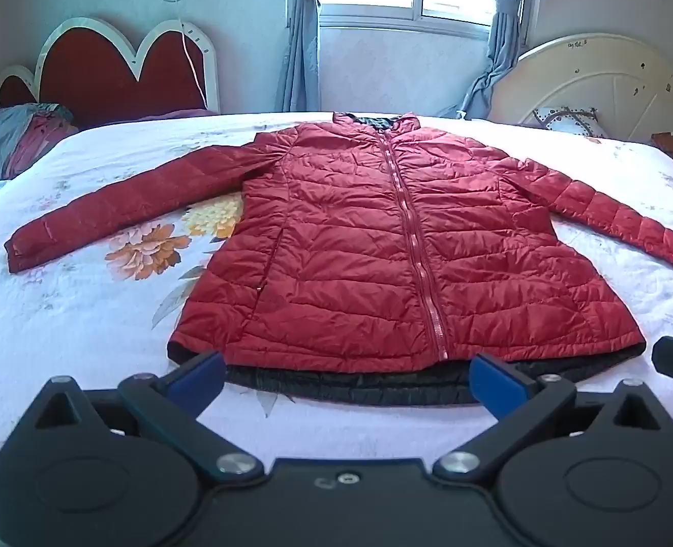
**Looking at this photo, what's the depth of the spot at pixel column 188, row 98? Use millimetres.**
Around 1486 millimetres.

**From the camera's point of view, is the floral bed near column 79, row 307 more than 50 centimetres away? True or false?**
False.

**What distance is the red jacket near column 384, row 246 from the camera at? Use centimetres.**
41 centimetres or so.

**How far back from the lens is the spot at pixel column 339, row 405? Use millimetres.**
I'd estimate 282 millimetres.

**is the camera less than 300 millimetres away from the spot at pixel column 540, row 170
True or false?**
False.

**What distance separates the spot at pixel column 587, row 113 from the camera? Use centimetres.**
Close to 146 centimetres.

